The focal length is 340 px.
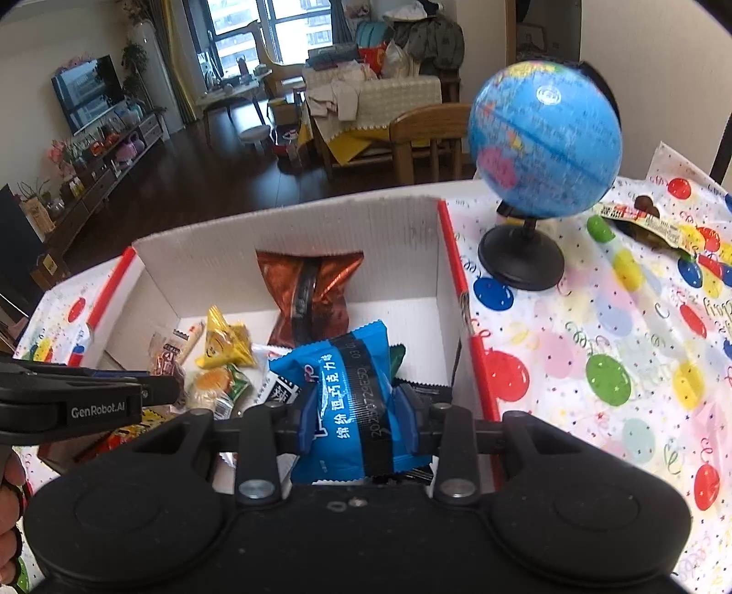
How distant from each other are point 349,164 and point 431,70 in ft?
2.407

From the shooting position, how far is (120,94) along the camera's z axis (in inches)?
104.94

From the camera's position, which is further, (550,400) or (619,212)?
(619,212)

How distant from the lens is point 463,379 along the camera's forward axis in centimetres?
19.1

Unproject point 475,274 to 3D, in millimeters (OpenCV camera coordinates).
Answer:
(117, -37, 333)

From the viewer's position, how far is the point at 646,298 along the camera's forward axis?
0.260 metres

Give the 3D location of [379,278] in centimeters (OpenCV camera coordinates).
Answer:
(1.8, -2.9, 30.1)

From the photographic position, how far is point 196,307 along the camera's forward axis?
330 mm

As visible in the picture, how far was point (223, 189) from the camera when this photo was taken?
2187 mm

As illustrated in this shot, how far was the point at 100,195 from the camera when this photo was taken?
88.81 inches

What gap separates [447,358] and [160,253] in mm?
270

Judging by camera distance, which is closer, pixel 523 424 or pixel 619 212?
pixel 523 424

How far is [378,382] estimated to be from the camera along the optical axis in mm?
145

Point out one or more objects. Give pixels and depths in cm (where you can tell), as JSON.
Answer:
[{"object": "snack wrapper", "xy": [650, 224]}, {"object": "blue snack packet", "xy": [352, 389], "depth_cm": 14.2}, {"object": "tablecloth", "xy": [618, 343], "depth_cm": 25.3}, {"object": "black stand", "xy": [521, 257], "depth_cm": 31.9}, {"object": "copper foil bag", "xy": [311, 283], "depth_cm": 25.8}]

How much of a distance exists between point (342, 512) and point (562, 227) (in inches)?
16.41

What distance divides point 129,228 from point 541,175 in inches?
105.54

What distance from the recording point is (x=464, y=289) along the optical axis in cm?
18.2
